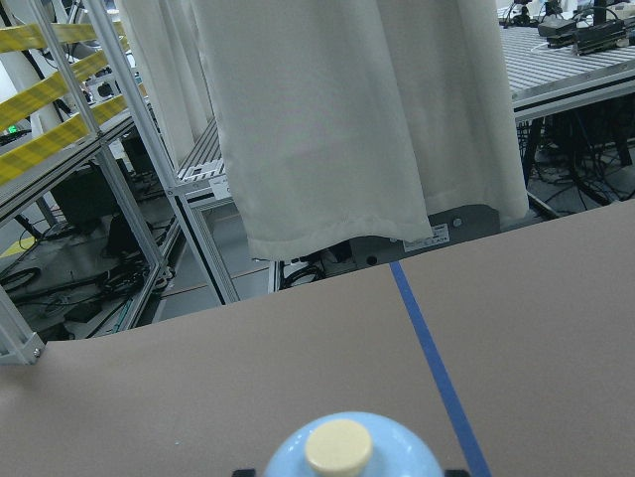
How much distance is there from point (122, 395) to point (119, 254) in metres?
2.360

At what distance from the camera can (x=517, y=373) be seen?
0.315 metres

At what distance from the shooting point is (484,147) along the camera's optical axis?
37.60 inches

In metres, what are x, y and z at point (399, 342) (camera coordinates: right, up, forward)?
(0.066, -0.082, 0.373)

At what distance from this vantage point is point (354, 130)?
3.155 ft

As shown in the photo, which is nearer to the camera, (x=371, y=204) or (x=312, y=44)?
(x=312, y=44)

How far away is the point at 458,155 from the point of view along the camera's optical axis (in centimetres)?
100.0

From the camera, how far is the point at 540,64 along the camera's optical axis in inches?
43.28

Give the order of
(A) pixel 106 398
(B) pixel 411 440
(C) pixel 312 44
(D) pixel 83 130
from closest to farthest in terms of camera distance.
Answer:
(B) pixel 411 440
(A) pixel 106 398
(C) pixel 312 44
(D) pixel 83 130

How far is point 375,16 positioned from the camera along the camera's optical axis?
0.847m

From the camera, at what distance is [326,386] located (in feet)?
1.163

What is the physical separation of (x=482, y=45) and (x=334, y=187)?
0.403m

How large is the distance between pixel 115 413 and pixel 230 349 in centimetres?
10.9

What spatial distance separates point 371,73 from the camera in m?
0.885

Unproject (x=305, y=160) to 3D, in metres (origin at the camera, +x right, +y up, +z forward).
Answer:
(-0.027, 0.173, 0.998)

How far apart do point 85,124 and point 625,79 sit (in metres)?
2.031

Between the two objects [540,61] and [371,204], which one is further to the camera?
[540,61]

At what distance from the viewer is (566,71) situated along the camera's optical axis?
0.995m

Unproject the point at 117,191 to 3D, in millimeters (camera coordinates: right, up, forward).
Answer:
(-951, 234, 2191)

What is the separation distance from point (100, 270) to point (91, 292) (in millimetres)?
217

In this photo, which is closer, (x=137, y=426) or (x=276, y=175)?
(x=137, y=426)

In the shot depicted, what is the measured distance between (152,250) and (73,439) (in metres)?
2.068

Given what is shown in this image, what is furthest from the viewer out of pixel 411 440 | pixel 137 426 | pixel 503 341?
pixel 137 426
